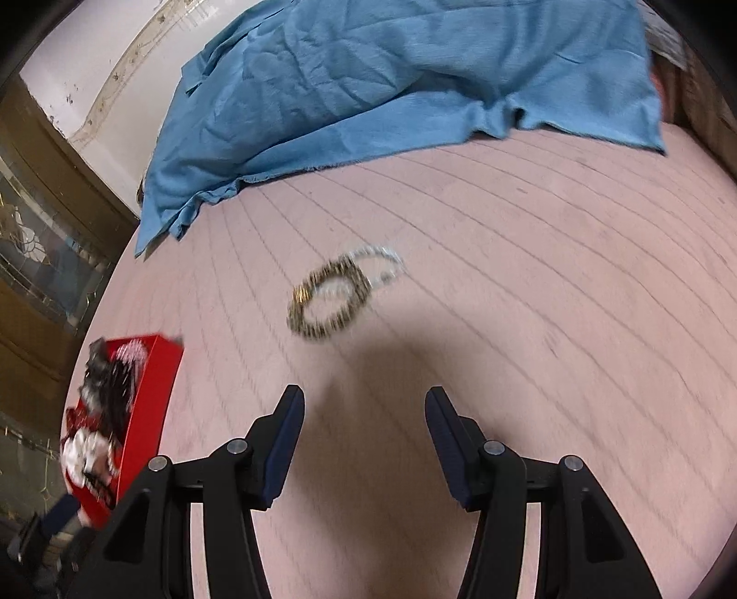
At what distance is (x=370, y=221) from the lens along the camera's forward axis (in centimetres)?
23.0

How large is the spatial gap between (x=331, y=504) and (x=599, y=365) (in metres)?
0.165

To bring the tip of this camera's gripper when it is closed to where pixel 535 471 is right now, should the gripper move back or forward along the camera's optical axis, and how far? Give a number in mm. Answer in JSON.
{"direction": "back", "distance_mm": 64}

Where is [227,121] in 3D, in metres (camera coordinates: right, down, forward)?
(-0.208, -0.301, 0.316)

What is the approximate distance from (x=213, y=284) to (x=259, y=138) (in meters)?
0.239

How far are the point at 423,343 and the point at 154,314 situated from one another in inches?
14.31

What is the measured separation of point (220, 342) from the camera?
22.7cm

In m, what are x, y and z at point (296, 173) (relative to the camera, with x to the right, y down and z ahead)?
(-0.092, -0.199, 0.346)

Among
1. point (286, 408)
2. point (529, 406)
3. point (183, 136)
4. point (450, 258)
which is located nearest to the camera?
point (286, 408)

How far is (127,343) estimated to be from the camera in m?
0.254

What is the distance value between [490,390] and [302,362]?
0.119m

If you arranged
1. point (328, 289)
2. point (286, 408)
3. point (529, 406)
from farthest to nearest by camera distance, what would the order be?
point (328, 289) → point (529, 406) → point (286, 408)

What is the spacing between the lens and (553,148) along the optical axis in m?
0.199

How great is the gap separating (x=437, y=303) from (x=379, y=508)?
12.3 cm

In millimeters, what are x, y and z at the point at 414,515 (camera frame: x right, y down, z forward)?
(25, 97, 114)

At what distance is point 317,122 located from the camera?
31.6 centimetres

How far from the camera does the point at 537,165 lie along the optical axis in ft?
0.641

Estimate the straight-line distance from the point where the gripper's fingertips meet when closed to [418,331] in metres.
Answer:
0.056

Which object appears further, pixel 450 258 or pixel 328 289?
pixel 328 289

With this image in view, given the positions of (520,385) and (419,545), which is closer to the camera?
(419,545)

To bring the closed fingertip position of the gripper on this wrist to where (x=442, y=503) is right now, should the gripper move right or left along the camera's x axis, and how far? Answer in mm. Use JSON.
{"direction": "right", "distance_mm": 37}

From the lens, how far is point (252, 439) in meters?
0.080

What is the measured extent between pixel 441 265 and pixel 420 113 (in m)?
0.238

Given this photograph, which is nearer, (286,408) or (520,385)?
(286,408)

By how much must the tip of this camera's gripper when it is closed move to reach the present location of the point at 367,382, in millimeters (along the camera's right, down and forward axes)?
(1, 1, 33)

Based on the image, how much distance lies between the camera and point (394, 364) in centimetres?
16.2

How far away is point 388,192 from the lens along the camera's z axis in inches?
9.53
